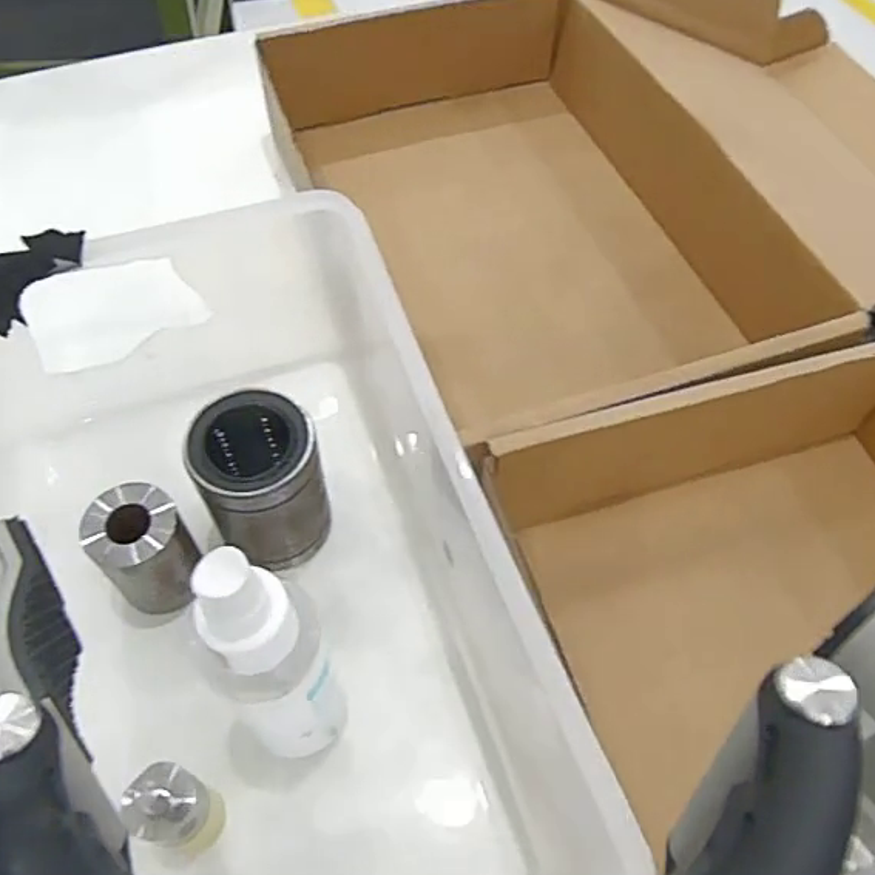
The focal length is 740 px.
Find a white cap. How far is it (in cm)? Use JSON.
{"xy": [244, 613], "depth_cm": 21.9}
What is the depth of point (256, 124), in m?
0.51
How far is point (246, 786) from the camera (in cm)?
28.8
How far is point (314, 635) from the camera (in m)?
0.25
